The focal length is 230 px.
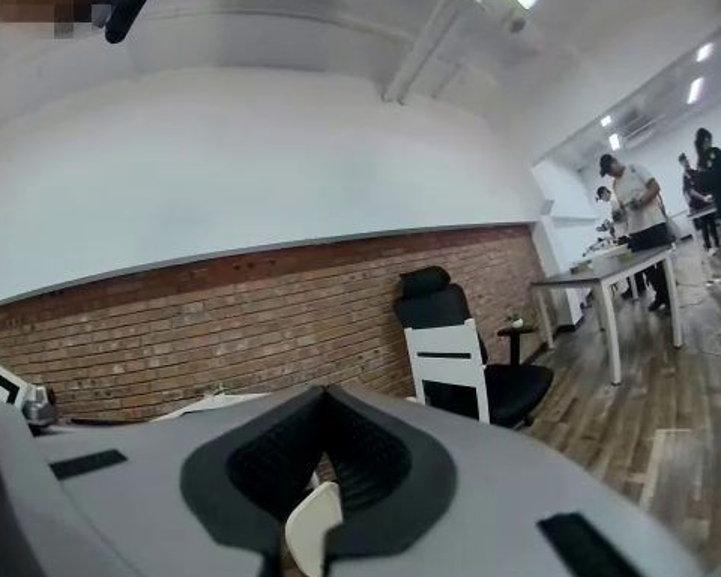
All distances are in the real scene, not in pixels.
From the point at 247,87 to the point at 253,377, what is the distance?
191.3cm

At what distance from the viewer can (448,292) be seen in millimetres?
1404

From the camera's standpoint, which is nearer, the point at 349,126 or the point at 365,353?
the point at 365,353

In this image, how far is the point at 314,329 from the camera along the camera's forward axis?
3.882 feet

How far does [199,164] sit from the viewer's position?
0.94 metres

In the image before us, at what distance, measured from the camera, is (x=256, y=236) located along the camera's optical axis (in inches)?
40.17

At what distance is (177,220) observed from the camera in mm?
862

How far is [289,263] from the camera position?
1.20 m

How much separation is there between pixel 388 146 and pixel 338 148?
427 millimetres

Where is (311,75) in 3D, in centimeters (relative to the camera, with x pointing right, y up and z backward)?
(-35.7, 177.6, -140.9)

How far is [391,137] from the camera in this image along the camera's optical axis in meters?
1.57

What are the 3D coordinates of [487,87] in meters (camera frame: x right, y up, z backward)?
(1.657, 2.426, -2.050)

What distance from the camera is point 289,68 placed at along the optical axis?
133.5 cm

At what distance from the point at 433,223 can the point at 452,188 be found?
1.572ft

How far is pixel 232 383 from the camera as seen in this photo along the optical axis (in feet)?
3.12

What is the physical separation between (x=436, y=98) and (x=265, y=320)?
9.402ft

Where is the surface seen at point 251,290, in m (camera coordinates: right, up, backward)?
(-0.562, -0.015, -1.085)

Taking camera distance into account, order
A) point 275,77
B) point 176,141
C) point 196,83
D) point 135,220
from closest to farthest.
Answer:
1. point 135,220
2. point 176,141
3. point 196,83
4. point 275,77

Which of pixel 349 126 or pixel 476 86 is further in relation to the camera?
pixel 476 86

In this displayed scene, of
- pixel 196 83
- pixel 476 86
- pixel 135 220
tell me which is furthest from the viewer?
pixel 476 86

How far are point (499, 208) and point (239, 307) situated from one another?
233.9cm

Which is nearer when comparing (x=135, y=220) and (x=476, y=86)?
(x=135, y=220)

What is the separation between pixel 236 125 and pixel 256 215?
2.219 ft
